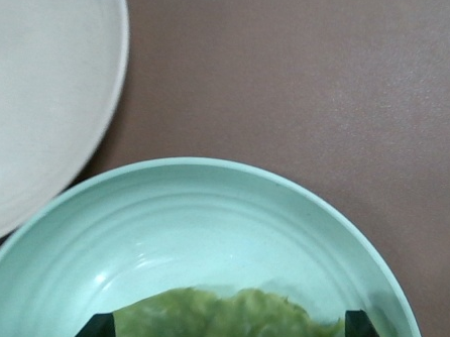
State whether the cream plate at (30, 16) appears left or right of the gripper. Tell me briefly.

To reach the cream plate at (30, 16), the hand has to go left.

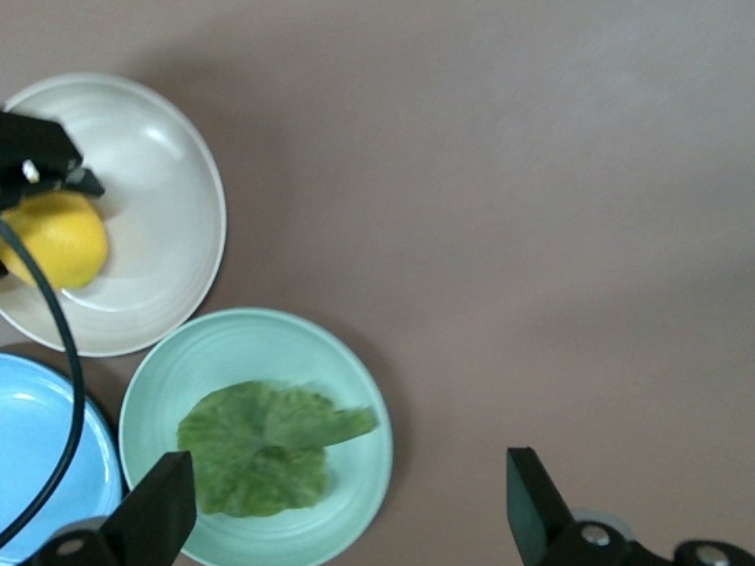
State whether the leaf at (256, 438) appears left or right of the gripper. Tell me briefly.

To reach the leaf at (256, 438), the hand has to go left.

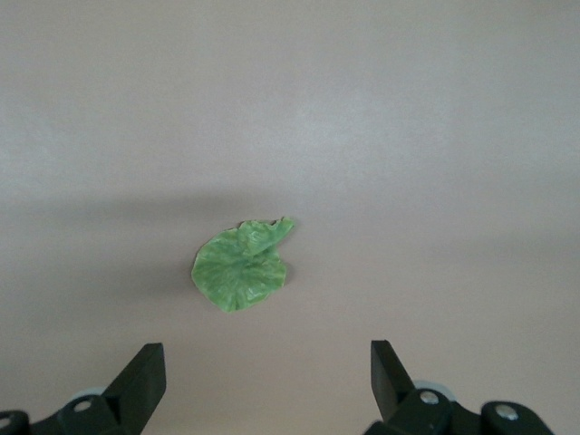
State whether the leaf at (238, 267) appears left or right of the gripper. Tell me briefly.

To reach the leaf at (238, 267), the hand has to go left.

